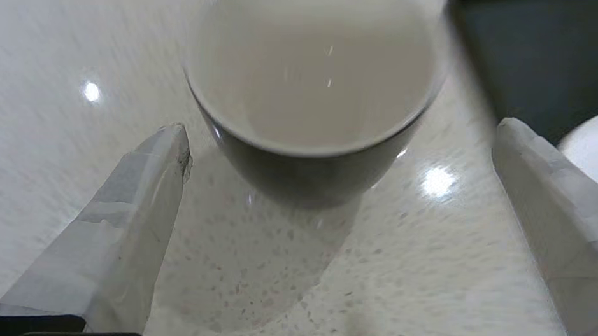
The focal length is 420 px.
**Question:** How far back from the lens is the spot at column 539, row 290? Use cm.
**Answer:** Looking through the camera, the spot at column 539, row 290 is about 21.1 cm away.

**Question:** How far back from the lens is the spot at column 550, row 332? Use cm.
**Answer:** Looking through the camera, the spot at column 550, row 332 is about 20.2 cm away.

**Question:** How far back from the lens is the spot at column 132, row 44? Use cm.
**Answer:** Looking through the camera, the spot at column 132, row 44 is about 29.4 cm away.

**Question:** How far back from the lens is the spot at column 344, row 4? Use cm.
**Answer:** Looking through the camera, the spot at column 344, row 4 is about 16.9 cm away.

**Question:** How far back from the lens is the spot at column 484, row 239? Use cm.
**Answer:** Looking through the camera, the spot at column 484, row 239 is about 22.4 cm away.

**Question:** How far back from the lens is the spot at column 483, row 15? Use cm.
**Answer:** Looking through the camera, the spot at column 483, row 15 is about 28.7 cm away.

